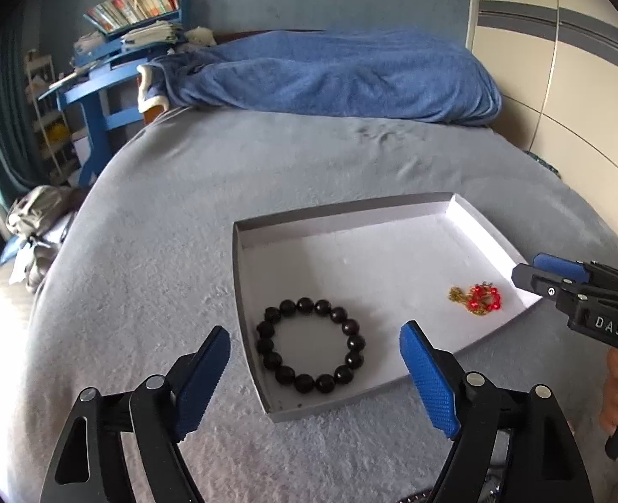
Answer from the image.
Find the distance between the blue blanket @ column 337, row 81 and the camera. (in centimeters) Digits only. 74.8
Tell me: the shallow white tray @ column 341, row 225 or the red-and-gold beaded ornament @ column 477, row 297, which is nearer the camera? red-and-gold beaded ornament
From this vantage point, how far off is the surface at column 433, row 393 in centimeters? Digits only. 7.2
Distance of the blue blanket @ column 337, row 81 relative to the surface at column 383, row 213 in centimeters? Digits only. 69.0
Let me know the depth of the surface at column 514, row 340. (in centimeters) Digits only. 19.0
